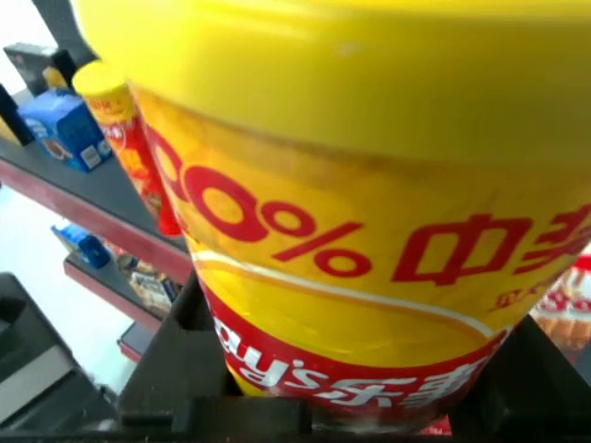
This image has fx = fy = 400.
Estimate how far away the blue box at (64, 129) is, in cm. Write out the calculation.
Physical span ≈ 14.5 cm
Opposite edges: (42, 94), (91, 169)
Apparent span = √((91 − 42)² + (169 − 94)²) = 90 px
Depth = focal length × physical span ÷ apparent span = 400 × 14.5 ÷ 90 = 64.4 cm
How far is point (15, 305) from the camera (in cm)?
57.2
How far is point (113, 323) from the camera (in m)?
1.616
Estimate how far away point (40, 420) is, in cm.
46.3
